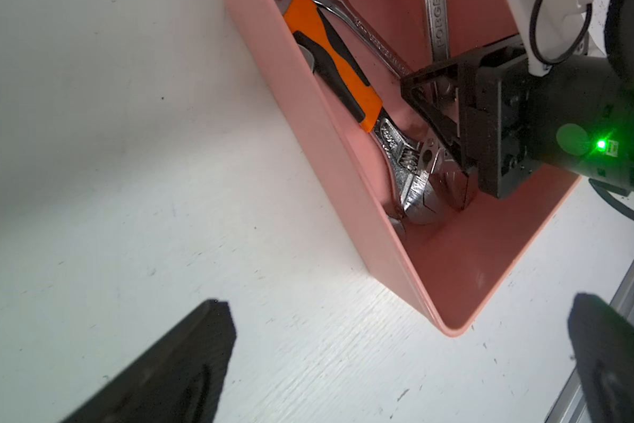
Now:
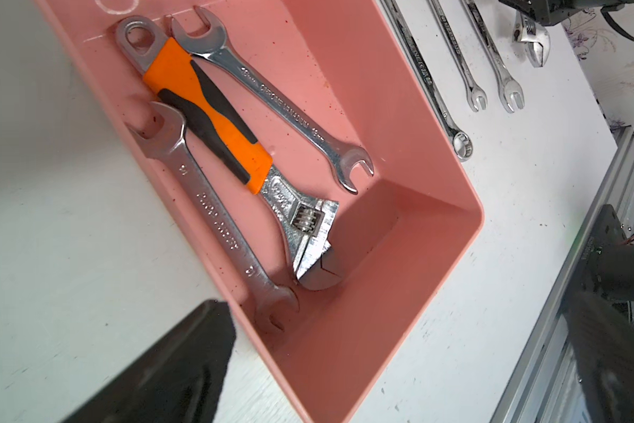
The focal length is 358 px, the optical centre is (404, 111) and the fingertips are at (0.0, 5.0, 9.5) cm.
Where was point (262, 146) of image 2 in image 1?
[373, 90]
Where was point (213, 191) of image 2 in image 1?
[336, 124]
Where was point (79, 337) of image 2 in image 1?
[236, 234]
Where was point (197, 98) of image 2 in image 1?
[323, 41]
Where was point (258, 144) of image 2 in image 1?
[370, 87]
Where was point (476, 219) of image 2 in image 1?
[566, 183]
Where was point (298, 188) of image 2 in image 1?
[402, 131]
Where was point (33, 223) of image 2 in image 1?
[203, 138]
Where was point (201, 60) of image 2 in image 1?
[324, 9]
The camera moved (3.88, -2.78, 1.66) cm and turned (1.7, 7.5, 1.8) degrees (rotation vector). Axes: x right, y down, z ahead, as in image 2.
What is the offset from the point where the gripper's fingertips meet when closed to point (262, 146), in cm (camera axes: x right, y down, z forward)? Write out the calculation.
Same point in image 1: (373, 90)
Lens distortion: small
Without the rotation = (373, 90) rotated by (-1.7, -7.5, -1.8) degrees = (325, 102)
Parallax in x = 325 - 262 = 63 px
Pixels from centre = 325 - 404 = -79 px
Depth = (focal length · move right - pixels from centre · move ahead) / parallax = (358 · 3.88 - (-79) · 1.66) / 63 = (1389.04 - (-131.14)) / 63 = 1520.18 / 63 = 24.1 cm
Right of the camera ≈ -9.6 cm
Down from the camera ≈ 2.2 cm
From the fingertips = (right, down, depth) - fingertips = (-9.6, 2.2, 24.1) - (0.0, 5.0, 9.5) = (-9.6, -2.8, 14.6) cm
Between the fingers? no
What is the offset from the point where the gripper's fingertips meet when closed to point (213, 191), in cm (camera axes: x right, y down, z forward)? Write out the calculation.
Same point in image 1: (336, 124)
Lens distortion: small
Without the rotation = (336, 124) rotated by (-1.7, -7.5, -1.8) degrees = (286, 138)
Parallax in x = 286 - 213 = 73 px
Pixels from centre = 286 - 404 = -118 px
Depth = (focal length · move right - pixels from centre · move ahead) / parallax = (358 · 3.88 - (-118) · 1.66) / 73 = (1389.04 - (-195.88)) / 73 = 1584.92 / 73 = 21.7 cm
Right of the camera ≈ -11.6 cm
Down from the camera ≈ 4.6 cm
From the fingertips = (right, down, depth) - fingertips = (-11.6, 4.6, 21.7) - (0.0, 5.0, 9.5) = (-11.6, -0.4, 12.2) cm
Between the fingers? no
